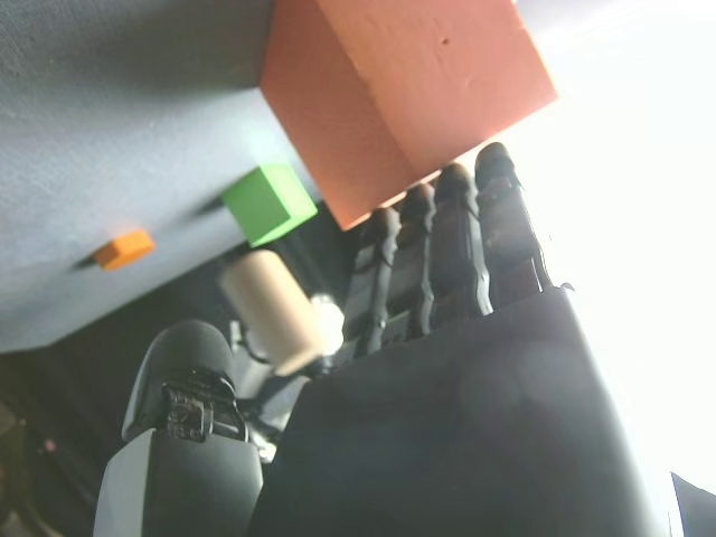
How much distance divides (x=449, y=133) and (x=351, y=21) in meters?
0.059

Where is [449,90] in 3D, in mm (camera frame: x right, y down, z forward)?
(29, -86, 162)

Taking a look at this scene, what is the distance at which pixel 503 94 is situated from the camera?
0.173 meters

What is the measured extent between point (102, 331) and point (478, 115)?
0.811m

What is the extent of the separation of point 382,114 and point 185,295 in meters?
0.744

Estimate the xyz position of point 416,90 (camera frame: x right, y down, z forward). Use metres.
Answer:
(0.014, -0.083, 0.156)

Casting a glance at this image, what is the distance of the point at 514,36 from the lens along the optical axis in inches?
6.87

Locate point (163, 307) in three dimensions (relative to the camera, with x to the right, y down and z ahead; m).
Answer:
(-0.444, 0.043, 0.747)

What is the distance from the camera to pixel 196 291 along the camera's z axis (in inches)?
30.48

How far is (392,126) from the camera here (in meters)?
0.151

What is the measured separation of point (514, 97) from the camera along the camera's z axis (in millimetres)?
175

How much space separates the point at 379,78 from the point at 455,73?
0.121 ft

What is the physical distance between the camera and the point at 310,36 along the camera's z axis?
0.158 metres

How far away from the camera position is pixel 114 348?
2.343 ft

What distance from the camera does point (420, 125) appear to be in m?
0.155

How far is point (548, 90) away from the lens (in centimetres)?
18.3

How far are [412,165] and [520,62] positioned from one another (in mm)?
82
